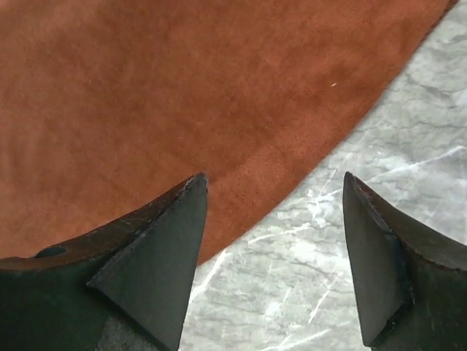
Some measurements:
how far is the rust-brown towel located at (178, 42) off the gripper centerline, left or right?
left 6.5 centimeters

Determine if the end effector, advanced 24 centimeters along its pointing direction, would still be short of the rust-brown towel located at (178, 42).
no

